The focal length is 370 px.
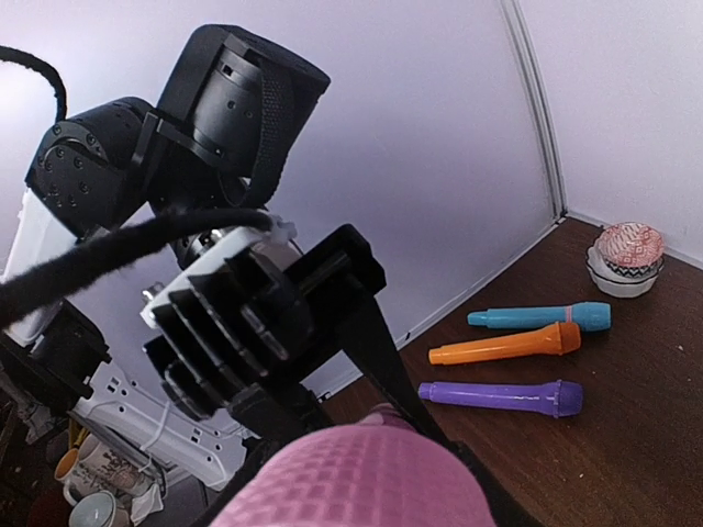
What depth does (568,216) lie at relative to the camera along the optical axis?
0.73m

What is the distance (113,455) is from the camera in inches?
20.19

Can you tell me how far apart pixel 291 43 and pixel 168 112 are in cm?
37.2

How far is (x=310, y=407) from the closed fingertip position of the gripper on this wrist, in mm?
84

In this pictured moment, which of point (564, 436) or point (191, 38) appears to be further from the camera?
point (564, 436)

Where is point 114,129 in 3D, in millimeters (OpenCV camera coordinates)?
(-127, -69, 158)

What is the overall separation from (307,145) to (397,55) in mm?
202

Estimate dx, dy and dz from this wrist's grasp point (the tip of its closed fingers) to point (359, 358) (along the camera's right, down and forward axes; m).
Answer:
(0.000, -0.017, 0.048)

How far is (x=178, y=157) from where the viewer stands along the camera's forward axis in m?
0.18

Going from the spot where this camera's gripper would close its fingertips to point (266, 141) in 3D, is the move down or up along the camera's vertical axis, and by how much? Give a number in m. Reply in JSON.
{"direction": "up", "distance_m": 0.108}

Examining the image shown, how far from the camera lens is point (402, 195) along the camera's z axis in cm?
60.2

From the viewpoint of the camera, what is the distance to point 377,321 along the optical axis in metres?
0.14

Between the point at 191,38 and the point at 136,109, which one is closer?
the point at 191,38

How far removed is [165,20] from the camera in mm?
371

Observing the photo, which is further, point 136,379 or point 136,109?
point 136,379

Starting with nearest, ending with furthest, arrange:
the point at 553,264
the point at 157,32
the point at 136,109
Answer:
the point at 136,109
the point at 157,32
the point at 553,264

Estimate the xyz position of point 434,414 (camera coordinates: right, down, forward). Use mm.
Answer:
(113, 224, 503)

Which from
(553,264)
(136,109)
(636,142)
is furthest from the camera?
(553,264)

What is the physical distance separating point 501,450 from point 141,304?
55.5cm

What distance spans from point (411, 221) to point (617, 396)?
0.43m

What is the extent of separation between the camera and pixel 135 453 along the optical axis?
537 millimetres

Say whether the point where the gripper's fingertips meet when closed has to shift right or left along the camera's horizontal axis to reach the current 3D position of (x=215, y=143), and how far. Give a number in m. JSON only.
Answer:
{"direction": "left", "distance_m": 0.067}

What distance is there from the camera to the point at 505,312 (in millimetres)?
556

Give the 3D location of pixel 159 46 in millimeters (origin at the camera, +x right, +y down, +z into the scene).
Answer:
(-256, -278, 383)

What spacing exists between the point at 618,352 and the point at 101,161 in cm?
60.4

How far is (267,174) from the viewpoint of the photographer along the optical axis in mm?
169

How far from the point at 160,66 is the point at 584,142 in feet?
2.40
